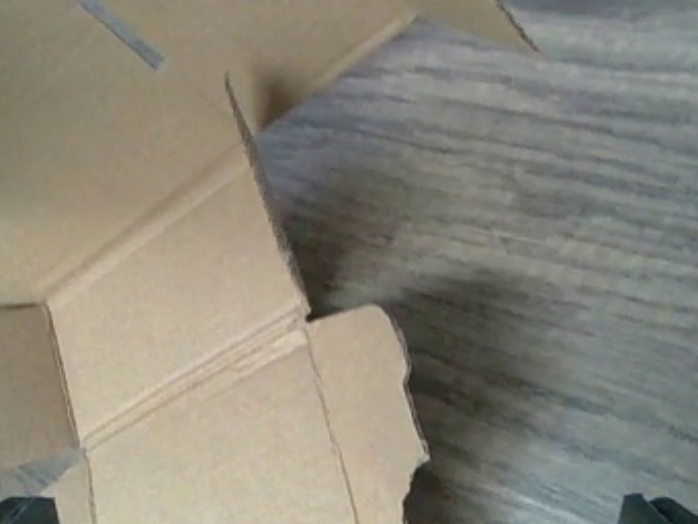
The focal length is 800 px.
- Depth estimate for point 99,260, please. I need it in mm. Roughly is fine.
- 276mm
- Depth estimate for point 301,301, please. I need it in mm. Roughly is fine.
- 233mm
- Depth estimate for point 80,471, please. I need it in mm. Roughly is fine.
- 269mm
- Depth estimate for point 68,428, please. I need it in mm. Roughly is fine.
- 274mm
